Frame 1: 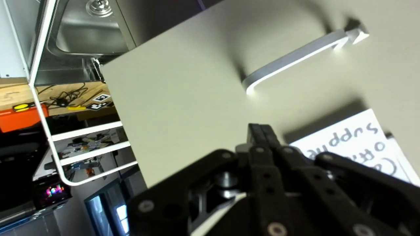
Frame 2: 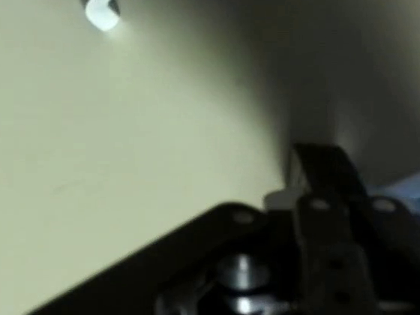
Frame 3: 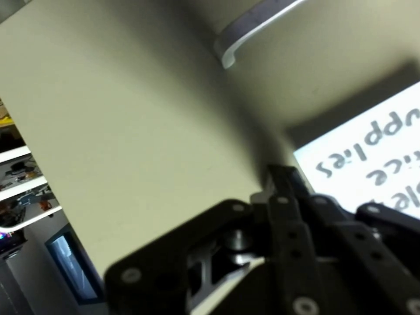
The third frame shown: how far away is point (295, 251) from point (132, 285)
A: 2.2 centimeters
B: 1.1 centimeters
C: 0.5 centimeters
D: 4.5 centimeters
D
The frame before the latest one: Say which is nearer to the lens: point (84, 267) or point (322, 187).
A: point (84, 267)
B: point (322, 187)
B
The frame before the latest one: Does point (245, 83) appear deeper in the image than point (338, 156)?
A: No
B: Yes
B
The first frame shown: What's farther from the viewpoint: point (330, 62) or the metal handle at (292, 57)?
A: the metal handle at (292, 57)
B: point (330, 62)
B
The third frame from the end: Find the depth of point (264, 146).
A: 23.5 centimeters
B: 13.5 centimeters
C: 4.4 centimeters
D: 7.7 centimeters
B
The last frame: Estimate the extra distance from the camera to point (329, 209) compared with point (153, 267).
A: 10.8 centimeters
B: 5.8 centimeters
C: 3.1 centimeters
C
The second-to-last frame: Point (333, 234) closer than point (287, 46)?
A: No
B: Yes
B
